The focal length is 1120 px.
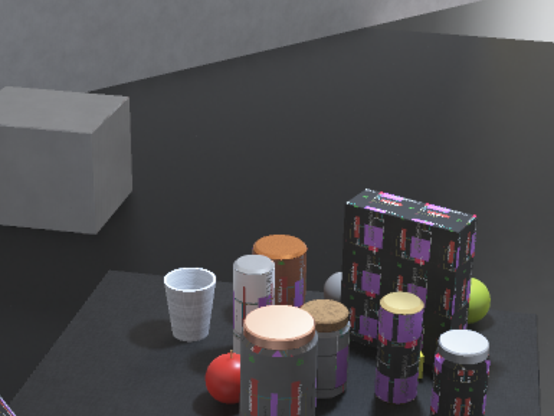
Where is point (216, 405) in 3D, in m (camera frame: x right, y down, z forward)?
(-0.073, 0.241, 1.376)

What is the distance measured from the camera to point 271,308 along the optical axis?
4.291ft

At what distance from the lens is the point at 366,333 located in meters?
1.502

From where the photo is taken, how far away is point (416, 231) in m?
1.405

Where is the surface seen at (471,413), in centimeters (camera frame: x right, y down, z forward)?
(22.7, 24.1, 130.3)

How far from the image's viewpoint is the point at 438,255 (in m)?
1.400

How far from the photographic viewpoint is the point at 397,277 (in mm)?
1444

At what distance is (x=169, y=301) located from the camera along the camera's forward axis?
4.914 feet

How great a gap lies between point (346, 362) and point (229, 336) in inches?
8.28

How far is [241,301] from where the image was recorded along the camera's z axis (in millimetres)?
1433

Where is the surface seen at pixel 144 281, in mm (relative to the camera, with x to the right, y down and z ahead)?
(-195, 109, 1671)

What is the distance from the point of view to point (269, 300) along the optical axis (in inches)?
56.60

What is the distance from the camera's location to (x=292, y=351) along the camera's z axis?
1253mm
